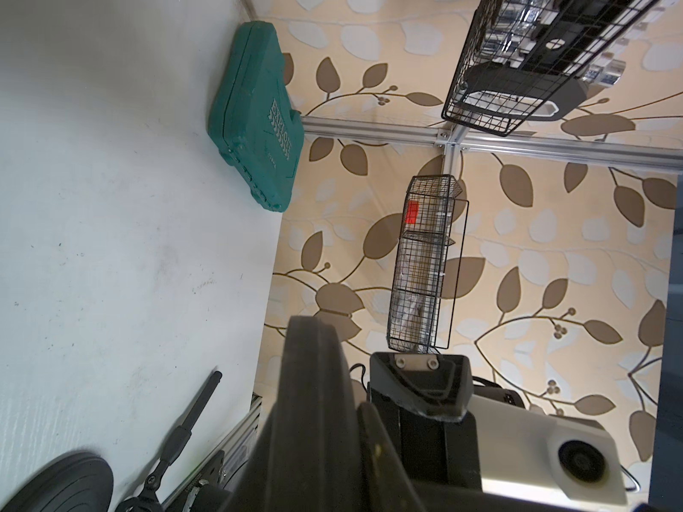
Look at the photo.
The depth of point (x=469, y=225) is 76.1 cm.
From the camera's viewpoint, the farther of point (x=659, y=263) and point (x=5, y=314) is point (x=659, y=263).
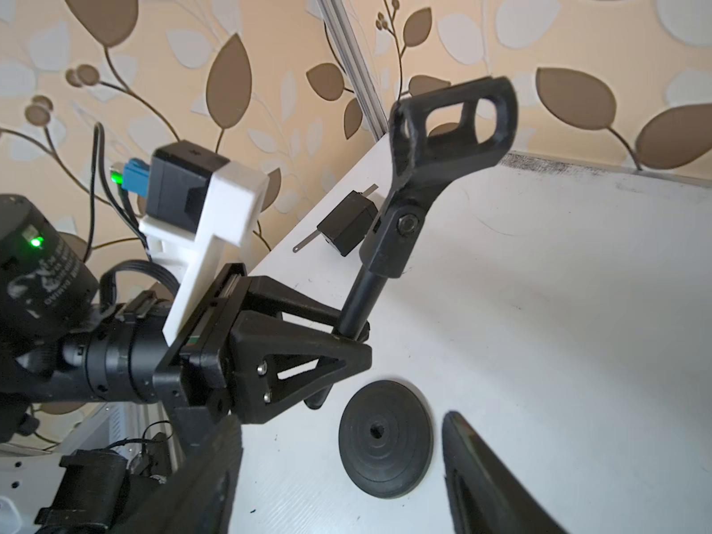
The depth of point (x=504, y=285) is 39.7 cm.
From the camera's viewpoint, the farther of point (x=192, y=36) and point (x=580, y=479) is point (x=192, y=36).
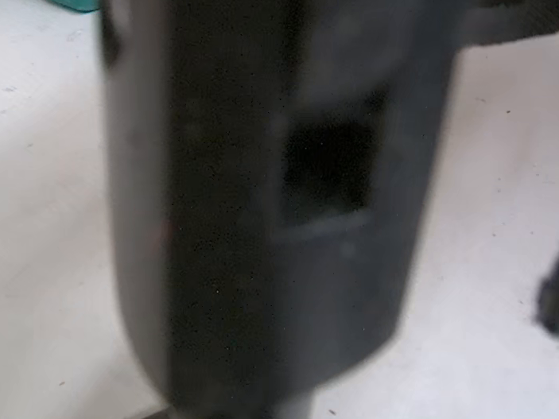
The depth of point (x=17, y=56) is 29.3 cm.
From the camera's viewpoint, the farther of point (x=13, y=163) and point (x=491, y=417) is point (x=13, y=163).
